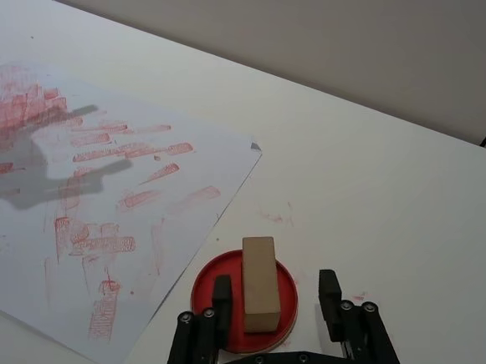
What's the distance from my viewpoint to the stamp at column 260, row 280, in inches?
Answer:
I'd say 7.0 in.
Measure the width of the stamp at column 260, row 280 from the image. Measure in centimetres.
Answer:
My estimate is 1.8 cm.
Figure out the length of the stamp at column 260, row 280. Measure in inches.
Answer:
I make the stamp at column 260, row 280 about 2.1 in.
